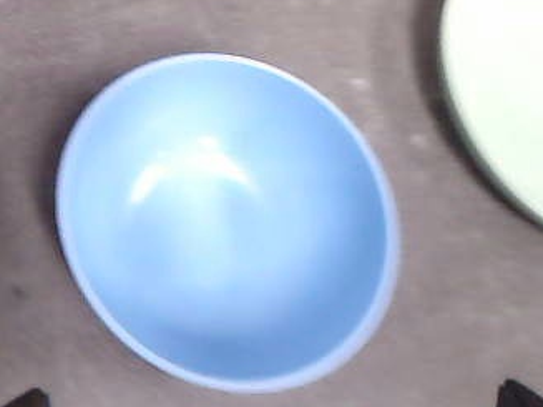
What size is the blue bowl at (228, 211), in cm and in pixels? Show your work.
Physical span ~ 13.9 cm
Opposite edges: (99, 94), (356, 351)
Span in the image = sqrt((356 - 99)**2 + (351 - 94)**2) = 363 px
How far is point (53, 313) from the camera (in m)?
0.31
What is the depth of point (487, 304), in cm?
38.7
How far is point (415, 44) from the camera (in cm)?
42.4
